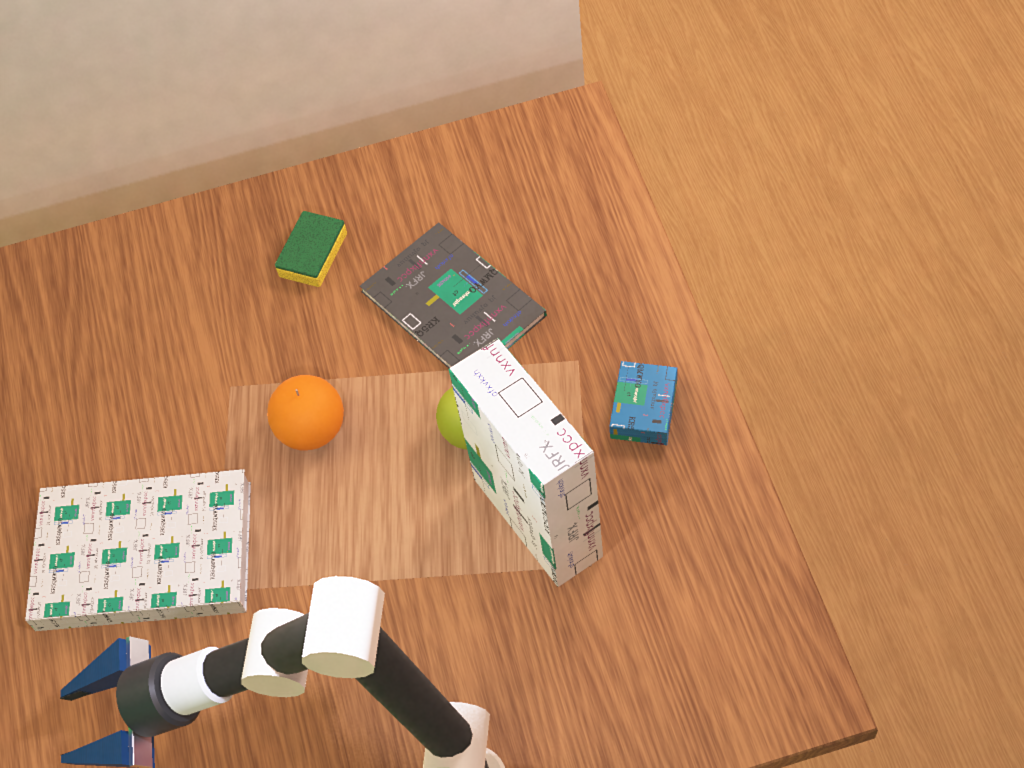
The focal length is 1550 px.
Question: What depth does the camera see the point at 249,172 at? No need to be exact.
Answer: 7 feet

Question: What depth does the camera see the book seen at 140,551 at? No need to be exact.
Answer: 5 feet

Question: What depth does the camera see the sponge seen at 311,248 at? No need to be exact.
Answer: 6 feet

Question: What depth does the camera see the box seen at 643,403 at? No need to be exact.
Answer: 6 feet

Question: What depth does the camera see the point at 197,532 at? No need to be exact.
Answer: 5 feet

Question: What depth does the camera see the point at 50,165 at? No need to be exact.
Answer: 7 feet

